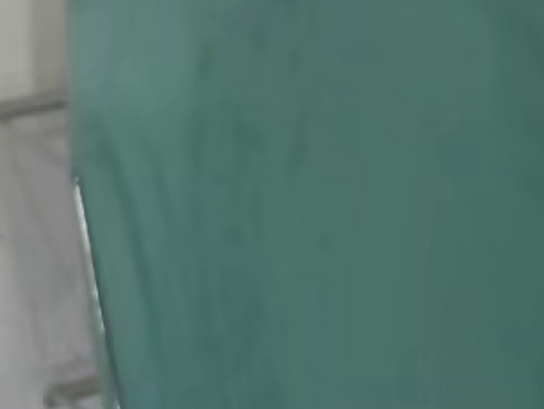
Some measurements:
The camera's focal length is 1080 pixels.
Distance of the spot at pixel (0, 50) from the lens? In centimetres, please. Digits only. 32.4
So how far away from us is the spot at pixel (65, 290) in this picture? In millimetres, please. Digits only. 332
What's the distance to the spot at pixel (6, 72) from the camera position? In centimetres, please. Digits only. 32.5
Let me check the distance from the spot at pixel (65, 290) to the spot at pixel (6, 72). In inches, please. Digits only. 2.6
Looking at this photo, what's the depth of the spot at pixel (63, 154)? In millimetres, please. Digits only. 331
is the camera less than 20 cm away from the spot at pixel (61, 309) nope
